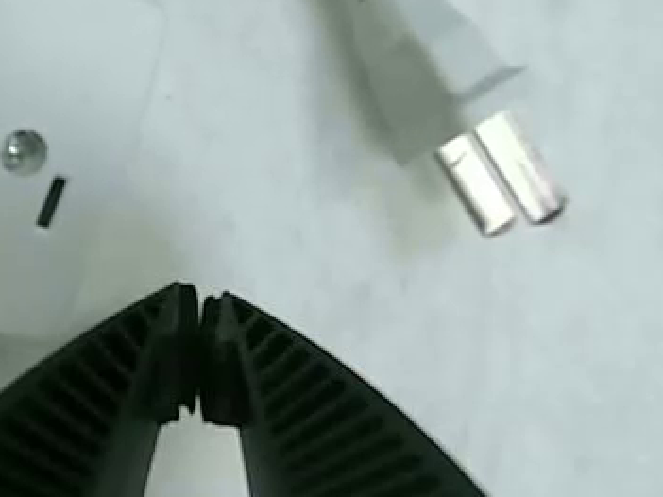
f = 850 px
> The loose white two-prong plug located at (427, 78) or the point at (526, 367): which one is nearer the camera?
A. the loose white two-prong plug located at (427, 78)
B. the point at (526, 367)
A. the loose white two-prong plug located at (427, 78)
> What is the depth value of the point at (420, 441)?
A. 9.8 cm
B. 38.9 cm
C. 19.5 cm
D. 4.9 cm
A. 9.8 cm
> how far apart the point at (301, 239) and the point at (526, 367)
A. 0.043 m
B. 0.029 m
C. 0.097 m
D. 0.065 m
A. 0.043 m
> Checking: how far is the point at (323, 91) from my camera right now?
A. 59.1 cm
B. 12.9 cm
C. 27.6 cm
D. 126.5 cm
B. 12.9 cm
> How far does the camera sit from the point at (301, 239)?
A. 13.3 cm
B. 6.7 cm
A. 13.3 cm
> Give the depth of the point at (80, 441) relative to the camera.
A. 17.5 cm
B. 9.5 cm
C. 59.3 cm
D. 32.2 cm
B. 9.5 cm
